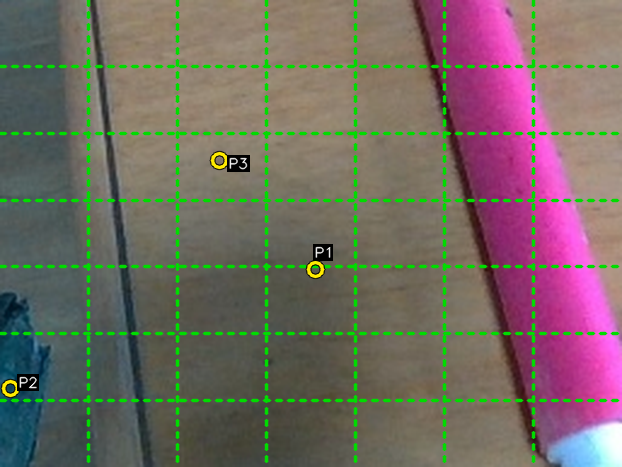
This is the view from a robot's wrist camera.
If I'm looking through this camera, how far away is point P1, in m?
Approximately 0.16 meters.
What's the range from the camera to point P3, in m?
0.17 meters or so.
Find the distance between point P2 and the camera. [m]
0.09 meters from the camera.
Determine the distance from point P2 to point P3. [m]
It comes to 0.08 meters.
